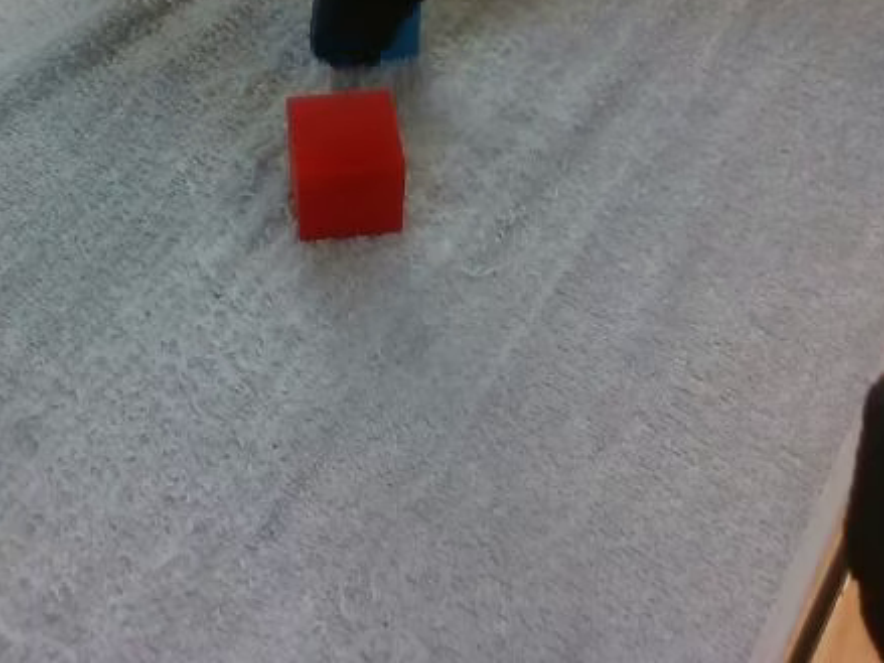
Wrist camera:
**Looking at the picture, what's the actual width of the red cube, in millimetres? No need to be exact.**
Close to 38 mm.

